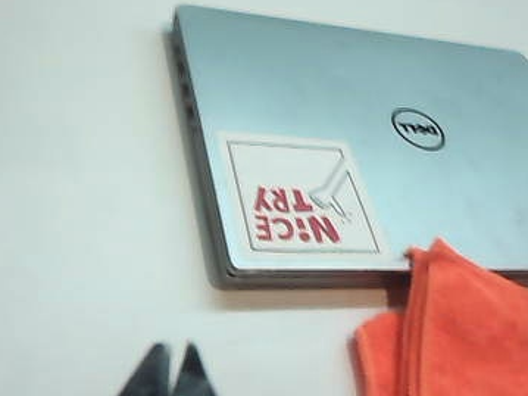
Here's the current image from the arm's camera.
<question>A curtain is lowered over the photo from its top edge. Which of the orange rag or the laptop gets covered first?</question>
<answer>the laptop</answer>
<question>Imagine looking back at the camera from the far side of the scene. Would the orange rag be on your left or right compared to the laptop?</question>
<answer>left</answer>
<question>To remove the orange rag from the shot by discarding one half, right or left, which half goes?</question>
<answer>right</answer>
